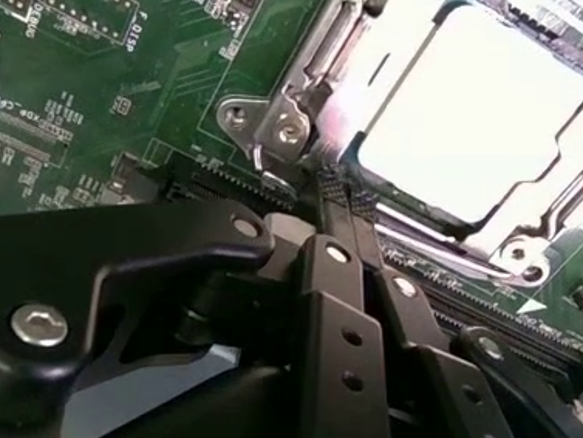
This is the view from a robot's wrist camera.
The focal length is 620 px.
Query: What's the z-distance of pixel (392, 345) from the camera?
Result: 105 millimeters
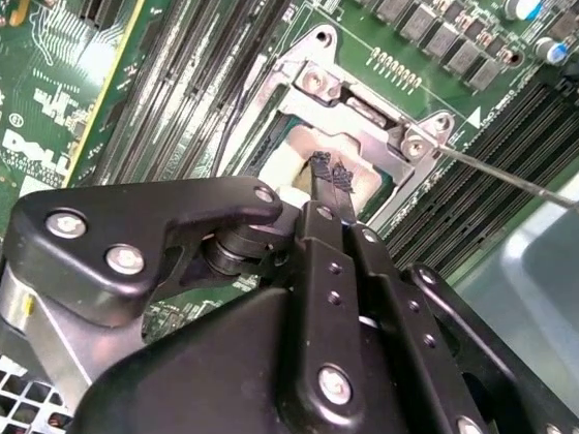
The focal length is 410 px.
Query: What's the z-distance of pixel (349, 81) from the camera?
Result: 144 millimeters
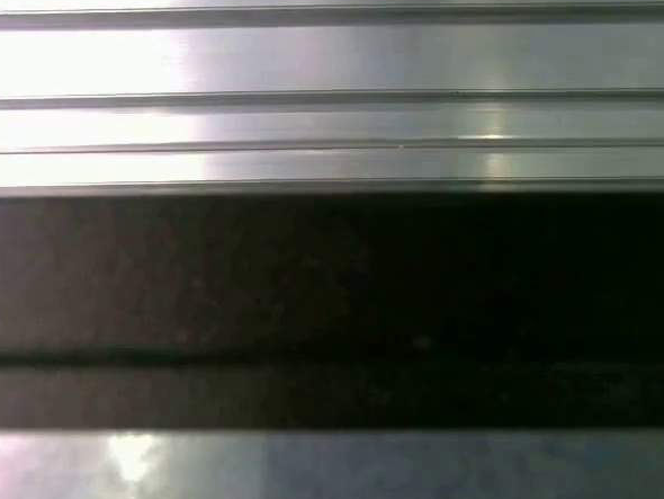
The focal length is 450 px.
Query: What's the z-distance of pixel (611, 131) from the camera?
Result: 206 millimeters
